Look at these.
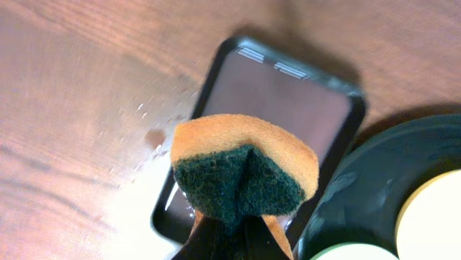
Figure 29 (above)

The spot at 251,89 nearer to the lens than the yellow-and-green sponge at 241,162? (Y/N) N
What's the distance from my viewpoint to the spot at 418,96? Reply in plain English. Estimated at 29.7 centimeters.
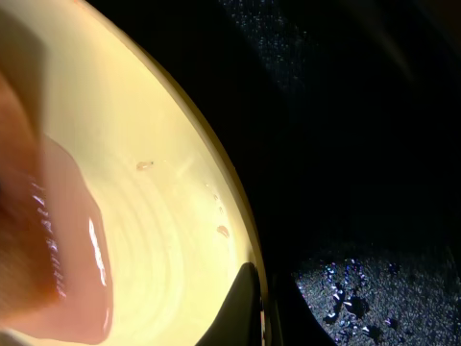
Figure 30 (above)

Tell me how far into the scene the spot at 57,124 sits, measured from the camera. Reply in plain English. Around 10.4 centimeters.
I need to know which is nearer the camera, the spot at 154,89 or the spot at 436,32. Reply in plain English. The spot at 436,32, by the look of it.
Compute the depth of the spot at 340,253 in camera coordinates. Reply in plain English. Roughly 9.0 centimeters.
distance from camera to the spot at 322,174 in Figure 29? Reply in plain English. Looks like 31.5 centimeters.
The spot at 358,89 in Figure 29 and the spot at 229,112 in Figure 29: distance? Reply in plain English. About 16.6 centimeters.
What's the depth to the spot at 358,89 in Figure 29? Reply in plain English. I'd say 29.2 centimeters.
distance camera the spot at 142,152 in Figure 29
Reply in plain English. 32.9 centimeters from the camera.
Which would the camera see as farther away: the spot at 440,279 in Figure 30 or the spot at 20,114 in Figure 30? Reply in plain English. The spot at 20,114 in Figure 30, it's more distant.
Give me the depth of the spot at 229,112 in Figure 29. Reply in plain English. 31.2 centimeters or so.
